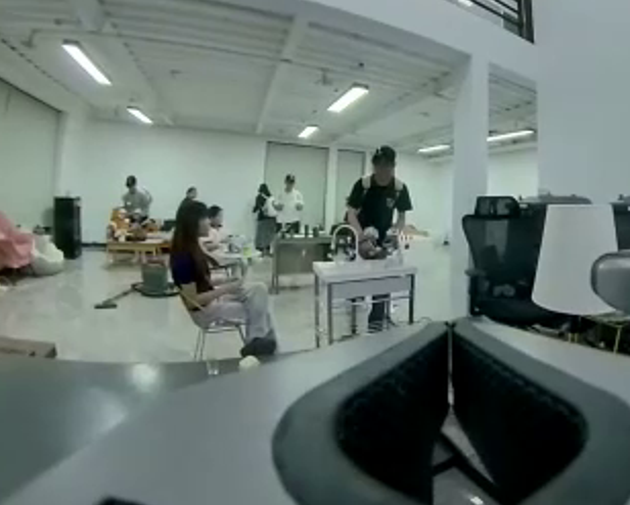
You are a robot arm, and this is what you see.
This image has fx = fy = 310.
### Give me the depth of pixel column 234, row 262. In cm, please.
379.6 cm

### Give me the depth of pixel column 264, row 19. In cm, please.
239.6 cm

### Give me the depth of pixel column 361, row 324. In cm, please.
257.1 cm

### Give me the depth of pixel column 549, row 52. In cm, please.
207.9 cm

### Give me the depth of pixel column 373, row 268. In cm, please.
231.7 cm

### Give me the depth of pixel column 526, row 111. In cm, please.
363.3 cm

